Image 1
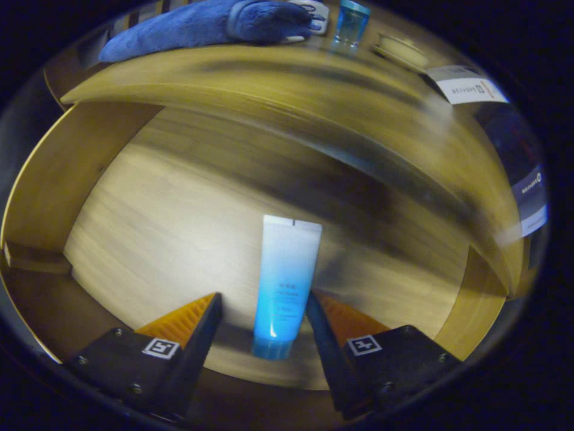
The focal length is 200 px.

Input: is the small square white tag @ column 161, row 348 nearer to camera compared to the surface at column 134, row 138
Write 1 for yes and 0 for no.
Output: 1
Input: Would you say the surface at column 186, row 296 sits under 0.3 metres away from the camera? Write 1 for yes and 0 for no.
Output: 1
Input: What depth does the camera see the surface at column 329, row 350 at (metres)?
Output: 0.075 metres
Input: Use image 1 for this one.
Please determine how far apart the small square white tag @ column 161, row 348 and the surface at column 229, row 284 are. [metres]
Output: 0.085 metres
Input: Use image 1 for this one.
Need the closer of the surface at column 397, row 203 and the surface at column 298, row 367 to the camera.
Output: the surface at column 298, row 367
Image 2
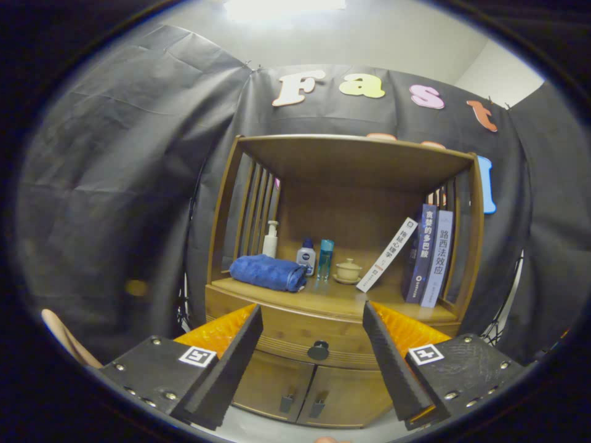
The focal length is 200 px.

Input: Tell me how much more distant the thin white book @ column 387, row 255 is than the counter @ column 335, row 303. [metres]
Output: 0.076 metres
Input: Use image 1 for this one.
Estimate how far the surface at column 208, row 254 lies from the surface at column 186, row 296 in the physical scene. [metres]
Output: 0.044 metres
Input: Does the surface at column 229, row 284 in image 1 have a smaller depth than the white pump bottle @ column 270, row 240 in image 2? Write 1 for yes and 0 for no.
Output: 1
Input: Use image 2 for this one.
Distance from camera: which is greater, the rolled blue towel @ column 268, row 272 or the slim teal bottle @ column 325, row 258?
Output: the slim teal bottle
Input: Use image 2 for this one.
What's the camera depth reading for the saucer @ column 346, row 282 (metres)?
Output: 0.548 metres
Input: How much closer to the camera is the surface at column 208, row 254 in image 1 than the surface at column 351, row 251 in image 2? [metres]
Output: 0.518 metres
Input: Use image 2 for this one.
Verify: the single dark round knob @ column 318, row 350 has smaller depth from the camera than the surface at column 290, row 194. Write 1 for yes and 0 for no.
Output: 1
